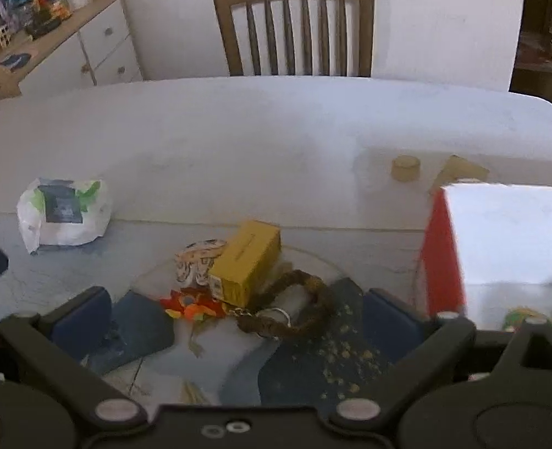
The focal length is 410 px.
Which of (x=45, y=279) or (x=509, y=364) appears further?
(x=45, y=279)

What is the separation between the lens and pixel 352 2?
3.420ft

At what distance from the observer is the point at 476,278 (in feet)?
1.035

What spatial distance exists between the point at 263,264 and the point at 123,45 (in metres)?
1.115

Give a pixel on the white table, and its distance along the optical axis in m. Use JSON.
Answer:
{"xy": [248, 129], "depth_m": 0.508}

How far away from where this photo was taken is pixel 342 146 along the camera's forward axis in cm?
47.0

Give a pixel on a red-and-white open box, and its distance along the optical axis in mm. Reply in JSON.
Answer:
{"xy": [539, 250], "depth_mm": 283}

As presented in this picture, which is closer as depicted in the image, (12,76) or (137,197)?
(137,197)

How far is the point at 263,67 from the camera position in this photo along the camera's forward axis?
1225mm

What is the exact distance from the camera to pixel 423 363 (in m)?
0.074

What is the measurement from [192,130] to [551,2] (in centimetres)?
304.1

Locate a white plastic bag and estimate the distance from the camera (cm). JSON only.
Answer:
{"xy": [64, 209], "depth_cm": 38.5}

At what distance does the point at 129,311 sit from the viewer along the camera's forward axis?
33.8cm

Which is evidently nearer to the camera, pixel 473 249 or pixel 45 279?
pixel 473 249

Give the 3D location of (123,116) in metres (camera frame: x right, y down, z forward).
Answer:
(-0.225, -0.160, 0.564)

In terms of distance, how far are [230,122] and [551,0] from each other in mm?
3003

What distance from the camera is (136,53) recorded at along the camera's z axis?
126.4 cm

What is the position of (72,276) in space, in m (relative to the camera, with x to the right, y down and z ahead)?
(-0.199, 0.054, 0.368)

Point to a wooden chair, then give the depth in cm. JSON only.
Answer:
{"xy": [294, 21], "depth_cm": 112.2}

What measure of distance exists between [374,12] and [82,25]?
85.1cm

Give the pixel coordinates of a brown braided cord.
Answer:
(291, 308)

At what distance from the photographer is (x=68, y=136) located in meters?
0.546

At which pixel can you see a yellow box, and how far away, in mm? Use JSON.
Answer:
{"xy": [245, 259], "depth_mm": 322}
